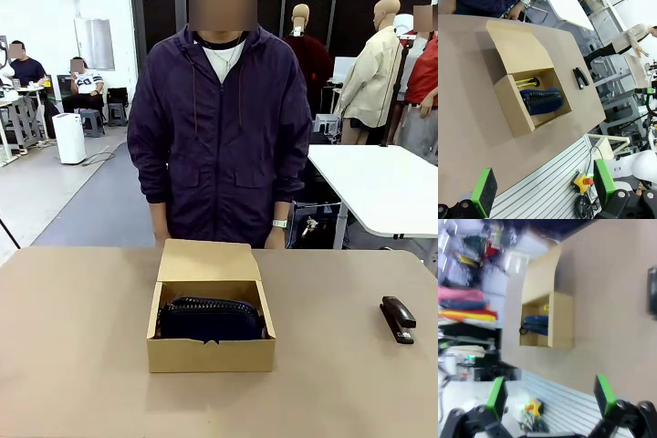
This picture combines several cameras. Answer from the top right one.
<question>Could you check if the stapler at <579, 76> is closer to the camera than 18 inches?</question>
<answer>no</answer>
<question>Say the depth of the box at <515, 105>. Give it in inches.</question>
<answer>20.5 inches</answer>
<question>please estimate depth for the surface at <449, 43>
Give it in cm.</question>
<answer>47.7 centimetres</answer>
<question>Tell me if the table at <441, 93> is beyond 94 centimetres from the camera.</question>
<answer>no</answer>
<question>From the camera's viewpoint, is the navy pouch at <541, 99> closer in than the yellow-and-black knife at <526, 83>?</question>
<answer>yes</answer>
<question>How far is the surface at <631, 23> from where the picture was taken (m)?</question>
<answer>3.239 metres</answer>
